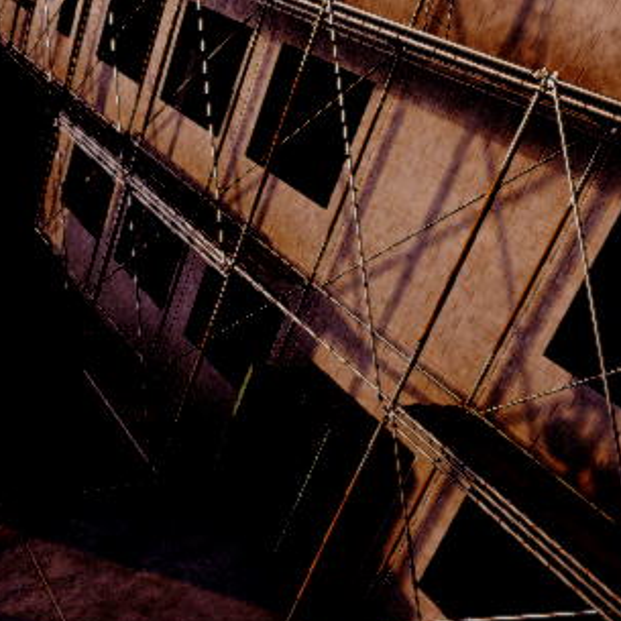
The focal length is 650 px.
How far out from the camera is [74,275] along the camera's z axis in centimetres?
1907

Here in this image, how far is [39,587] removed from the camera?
9031 mm

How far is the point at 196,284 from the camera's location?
1487 centimetres

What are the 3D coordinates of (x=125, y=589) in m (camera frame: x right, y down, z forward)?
(-2.51, 3.92, 9.30)

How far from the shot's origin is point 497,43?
9.40m

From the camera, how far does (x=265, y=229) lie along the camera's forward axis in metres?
13.2

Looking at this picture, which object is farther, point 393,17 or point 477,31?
point 393,17

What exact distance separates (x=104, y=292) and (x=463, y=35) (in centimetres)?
1162

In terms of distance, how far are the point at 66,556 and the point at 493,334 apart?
6768 mm

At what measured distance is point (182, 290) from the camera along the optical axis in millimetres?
15300

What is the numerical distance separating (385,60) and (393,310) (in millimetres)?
3920

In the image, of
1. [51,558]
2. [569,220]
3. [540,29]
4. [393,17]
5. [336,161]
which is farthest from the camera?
[336,161]

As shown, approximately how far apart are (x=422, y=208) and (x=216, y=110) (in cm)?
1394

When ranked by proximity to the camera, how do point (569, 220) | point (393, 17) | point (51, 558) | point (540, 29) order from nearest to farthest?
point (569, 220) → point (540, 29) → point (51, 558) → point (393, 17)

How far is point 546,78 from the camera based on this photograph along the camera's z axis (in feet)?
21.8

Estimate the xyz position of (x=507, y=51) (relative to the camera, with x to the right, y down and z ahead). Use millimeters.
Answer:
(2794, -3530, 9240)

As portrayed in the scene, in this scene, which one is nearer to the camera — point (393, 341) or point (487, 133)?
point (487, 133)

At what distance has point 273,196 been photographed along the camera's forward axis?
42.9 ft

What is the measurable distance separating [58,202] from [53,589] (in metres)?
14.1

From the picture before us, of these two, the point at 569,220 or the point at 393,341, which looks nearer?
the point at 569,220

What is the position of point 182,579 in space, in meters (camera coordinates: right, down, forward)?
(-1.84, 4.00, 9.72)

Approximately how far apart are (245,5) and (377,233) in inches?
252

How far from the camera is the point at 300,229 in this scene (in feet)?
40.5
